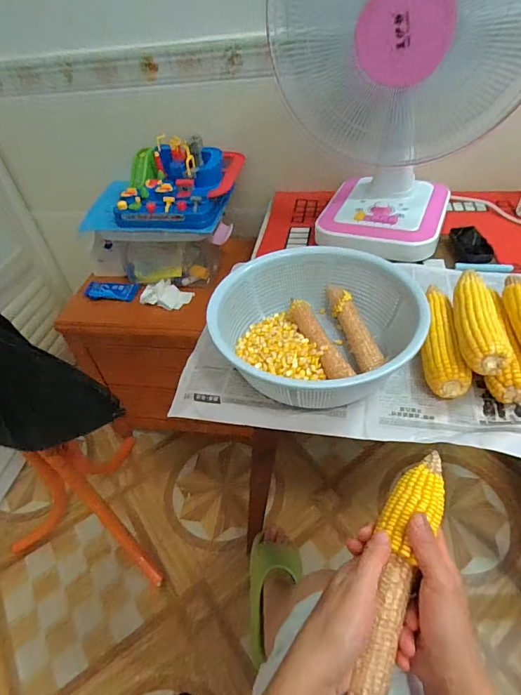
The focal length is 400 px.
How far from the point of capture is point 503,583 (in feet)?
2.931

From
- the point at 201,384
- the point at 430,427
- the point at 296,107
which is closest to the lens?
the point at 430,427

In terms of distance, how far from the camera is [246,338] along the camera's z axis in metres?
0.618

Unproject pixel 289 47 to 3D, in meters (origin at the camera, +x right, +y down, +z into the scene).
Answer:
(0.048, -0.493, 0.655)

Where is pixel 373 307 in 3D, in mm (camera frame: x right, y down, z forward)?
(177, -63, 623)

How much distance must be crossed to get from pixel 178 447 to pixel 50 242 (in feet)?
2.518

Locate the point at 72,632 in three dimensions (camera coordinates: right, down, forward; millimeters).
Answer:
(-431, 655, 915)

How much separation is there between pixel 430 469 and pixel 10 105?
4.180 ft

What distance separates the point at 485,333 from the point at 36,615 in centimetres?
113.7

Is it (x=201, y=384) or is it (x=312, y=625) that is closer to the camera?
(x=312, y=625)

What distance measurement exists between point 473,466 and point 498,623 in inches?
14.60

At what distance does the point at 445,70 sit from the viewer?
66.0 centimetres

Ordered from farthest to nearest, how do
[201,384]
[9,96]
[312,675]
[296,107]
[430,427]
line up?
[9,96], [296,107], [201,384], [430,427], [312,675]

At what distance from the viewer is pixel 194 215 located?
85.2cm

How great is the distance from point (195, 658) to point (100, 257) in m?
0.962

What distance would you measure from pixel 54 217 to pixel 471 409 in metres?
1.276

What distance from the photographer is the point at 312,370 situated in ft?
1.810

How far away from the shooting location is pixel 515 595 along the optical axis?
0.871m

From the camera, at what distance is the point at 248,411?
56.2 cm

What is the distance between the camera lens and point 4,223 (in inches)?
45.20

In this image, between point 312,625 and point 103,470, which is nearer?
point 312,625

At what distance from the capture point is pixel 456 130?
71.9 centimetres
